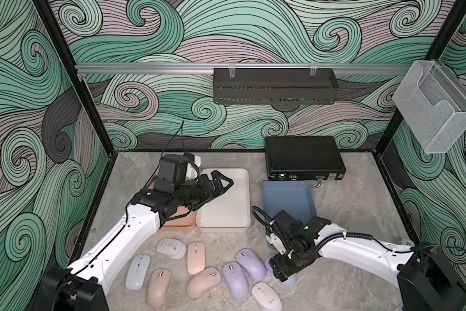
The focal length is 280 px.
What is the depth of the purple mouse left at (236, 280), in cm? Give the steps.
Edges: (230, 261), (242, 299)
True size ≈ 11.4 cm
Apparent size = √((242 - 230)² + (299 - 261)²) = 40 px
Depth = focal length × true size / apparent size = 280 × 11.4 / 40 = 79.8 cm
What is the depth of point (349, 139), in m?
1.253
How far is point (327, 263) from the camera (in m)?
0.914
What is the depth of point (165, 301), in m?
0.834
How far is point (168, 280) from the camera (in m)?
0.861
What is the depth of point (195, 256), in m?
0.907
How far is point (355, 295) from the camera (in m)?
0.851
